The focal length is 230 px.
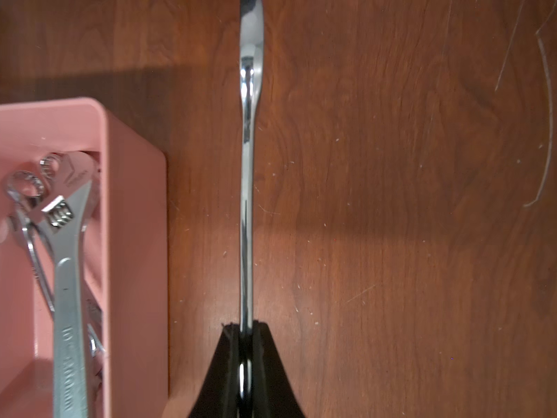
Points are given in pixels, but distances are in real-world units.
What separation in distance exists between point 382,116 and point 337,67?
5.0cm

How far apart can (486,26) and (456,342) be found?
0.219 meters

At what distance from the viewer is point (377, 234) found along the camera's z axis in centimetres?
19.1

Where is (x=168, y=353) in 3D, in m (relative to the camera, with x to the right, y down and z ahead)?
(-0.097, 0.117, 0.195)

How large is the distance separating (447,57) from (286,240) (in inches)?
6.94

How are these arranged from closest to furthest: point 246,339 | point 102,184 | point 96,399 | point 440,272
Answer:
1. point 246,339
2. point 102,184
3. point 96,399
4. point 440,272

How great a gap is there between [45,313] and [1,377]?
5.1 centimetres

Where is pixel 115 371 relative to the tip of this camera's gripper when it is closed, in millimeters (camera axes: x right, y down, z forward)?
(-78, 33, 23)

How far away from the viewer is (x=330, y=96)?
0.191 metres

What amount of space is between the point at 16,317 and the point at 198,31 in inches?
11.24

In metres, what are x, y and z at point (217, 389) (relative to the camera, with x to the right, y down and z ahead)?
(-0.017, 0.045, 0.061)

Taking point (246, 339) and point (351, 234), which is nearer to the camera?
point (246, 339)

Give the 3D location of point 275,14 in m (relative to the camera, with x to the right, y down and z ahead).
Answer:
(-0.004, -0.149, 0.191)

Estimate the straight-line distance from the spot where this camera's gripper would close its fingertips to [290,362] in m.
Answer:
0.121

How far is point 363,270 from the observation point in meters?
0.192

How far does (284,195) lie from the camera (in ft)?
0.628

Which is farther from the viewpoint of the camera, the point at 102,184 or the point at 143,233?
the point at 143,233

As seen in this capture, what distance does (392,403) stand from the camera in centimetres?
19.5

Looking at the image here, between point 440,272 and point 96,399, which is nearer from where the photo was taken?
point 96,399

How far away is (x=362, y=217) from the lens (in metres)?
0.191

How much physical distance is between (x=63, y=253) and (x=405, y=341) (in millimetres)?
263

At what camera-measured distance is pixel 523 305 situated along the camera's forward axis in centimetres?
19.2

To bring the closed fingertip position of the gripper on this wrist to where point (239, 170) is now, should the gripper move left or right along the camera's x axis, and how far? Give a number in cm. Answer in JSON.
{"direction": "left", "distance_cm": 2.2}

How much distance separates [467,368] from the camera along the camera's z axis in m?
0.193

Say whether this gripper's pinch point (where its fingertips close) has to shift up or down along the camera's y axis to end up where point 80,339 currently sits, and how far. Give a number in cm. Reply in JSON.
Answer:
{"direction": "down", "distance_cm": 2.9}

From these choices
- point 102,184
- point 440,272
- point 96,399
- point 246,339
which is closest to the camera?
point 246,339

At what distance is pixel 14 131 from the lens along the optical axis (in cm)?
13.9
